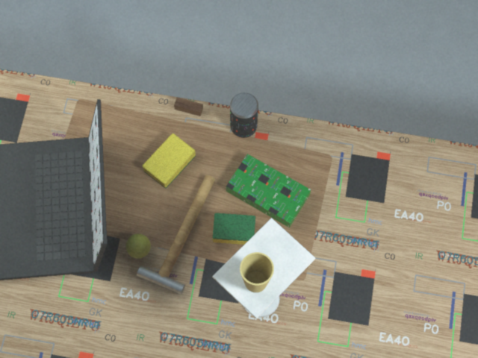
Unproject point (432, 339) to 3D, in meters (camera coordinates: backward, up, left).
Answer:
(-2.150, -0.361, -0.433)

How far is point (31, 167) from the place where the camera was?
228.0 cm

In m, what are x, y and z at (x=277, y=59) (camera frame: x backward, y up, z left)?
(-3.196, 0.399, -0.128)

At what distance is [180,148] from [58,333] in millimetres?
511

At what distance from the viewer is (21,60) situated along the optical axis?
3.189 meters

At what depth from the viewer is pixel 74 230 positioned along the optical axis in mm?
2223

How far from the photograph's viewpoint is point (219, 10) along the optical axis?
10.703 feet

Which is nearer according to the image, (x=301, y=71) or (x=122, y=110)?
(x=122, y=110)

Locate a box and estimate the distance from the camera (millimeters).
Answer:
(268, 190), 2234 millimeters

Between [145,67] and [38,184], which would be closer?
[38,184]

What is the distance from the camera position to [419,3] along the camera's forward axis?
327.6 centimetres

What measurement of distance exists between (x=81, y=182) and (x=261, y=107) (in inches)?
39.52

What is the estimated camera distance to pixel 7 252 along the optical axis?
7.233 ft

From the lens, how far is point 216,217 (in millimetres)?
2215

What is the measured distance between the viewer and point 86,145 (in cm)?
230.1

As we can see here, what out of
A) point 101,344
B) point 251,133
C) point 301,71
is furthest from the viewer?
point 301,71

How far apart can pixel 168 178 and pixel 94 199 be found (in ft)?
0.606

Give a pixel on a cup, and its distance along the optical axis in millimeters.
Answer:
[256,271], 1924 millimeters

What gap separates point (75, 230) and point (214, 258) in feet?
1.079
